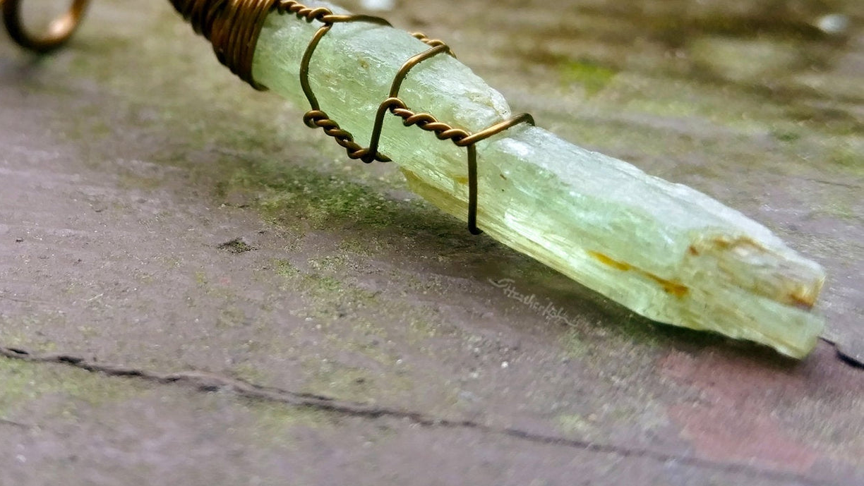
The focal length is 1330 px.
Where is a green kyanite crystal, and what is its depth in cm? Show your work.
Position in the image: (555, 190)
Opposite edges: (261, 36), (820, 329)
Size in the image = √((820 − 261)² + (329 − 36)²) = 631 px
Physical size ≈ 3.7 cm
Distance = focal length × physical size ÷ size in the image = 1330 × 3.7 ÷ 631 = 7.8 cm
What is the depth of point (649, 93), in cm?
9.8
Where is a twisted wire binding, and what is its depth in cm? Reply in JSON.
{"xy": [222, 0], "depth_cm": 9.0}
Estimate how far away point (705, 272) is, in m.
0.07
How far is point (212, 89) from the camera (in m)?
0.10
